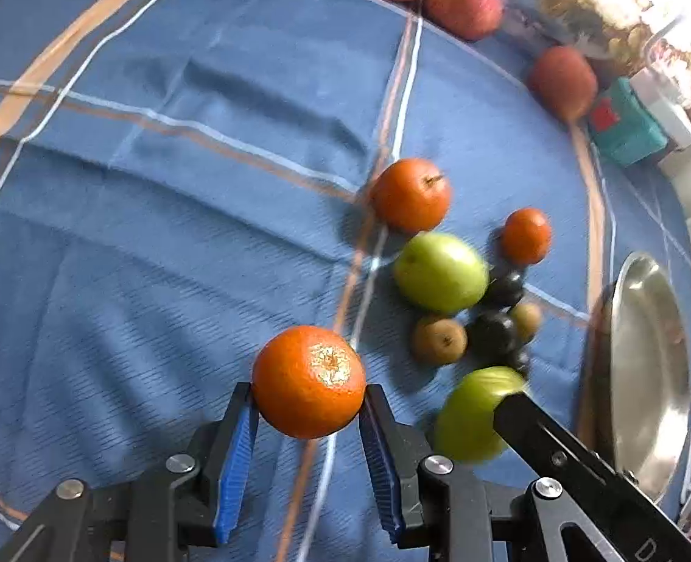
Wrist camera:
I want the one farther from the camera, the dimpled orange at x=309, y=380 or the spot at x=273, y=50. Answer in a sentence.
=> The spot at x=273, y=50 is farther.
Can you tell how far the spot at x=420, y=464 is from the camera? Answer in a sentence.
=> I'd estimate 8.2 centimeters.
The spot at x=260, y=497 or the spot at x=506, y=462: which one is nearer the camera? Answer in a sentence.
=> That's the spot at x=260, y=497.
